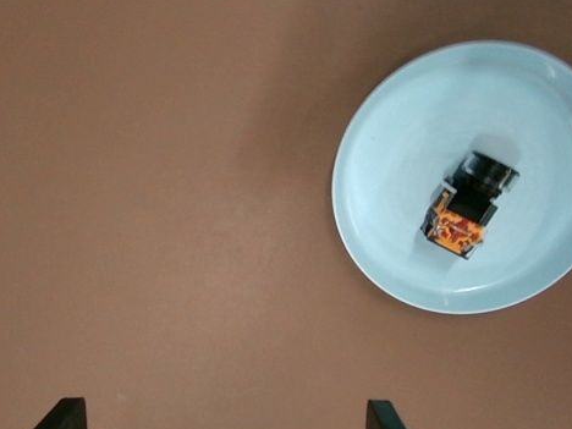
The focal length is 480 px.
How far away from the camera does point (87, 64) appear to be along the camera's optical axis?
35.1 cm

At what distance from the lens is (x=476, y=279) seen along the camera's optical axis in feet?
1.168

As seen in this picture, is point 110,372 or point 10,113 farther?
point 110,372

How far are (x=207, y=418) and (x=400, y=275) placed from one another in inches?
8.27

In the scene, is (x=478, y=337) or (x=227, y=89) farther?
(x=478, y=337)

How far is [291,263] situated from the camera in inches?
14.59

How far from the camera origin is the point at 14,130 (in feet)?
1.194

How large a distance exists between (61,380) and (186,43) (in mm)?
309

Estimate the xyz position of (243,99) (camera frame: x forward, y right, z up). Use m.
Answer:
(0.348, -0.031, 0.083)

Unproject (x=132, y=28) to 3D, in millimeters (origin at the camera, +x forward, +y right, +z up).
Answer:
(344, -111, 134)

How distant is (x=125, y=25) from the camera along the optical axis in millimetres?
344

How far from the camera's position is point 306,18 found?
1.100 feet

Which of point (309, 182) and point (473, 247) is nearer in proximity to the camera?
point (473, 247)

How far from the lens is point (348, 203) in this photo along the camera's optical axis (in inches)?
13.82

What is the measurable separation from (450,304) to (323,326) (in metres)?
0.098

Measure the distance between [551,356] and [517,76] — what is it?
0.212m

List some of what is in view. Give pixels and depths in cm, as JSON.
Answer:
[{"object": "tiny black cylindrical orange switch", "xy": [469, 202], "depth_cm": 32.1}]

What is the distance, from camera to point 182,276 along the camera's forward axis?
0.379 metres
